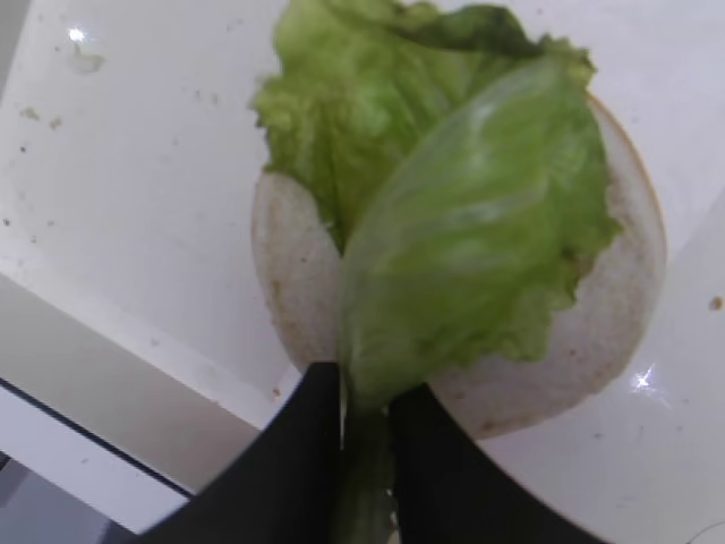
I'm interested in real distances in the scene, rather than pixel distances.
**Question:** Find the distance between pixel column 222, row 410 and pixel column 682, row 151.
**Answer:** I'd say 13.9 cm.

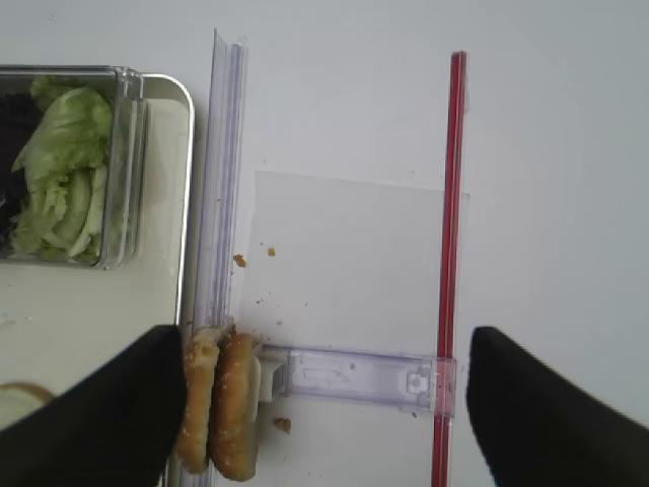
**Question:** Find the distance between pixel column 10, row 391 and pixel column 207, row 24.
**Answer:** I'd say 31.0 cm.

